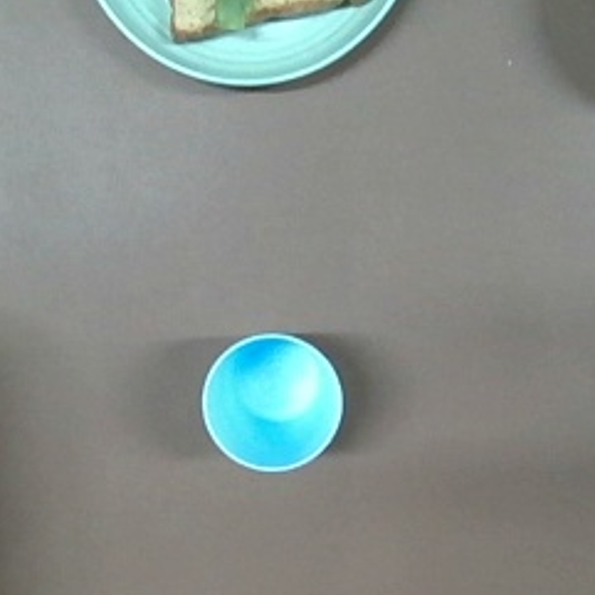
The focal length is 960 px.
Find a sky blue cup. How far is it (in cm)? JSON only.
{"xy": [272, 401], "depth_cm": 60.5}
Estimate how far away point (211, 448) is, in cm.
62.1
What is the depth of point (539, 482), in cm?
61.7
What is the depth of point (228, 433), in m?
0.56
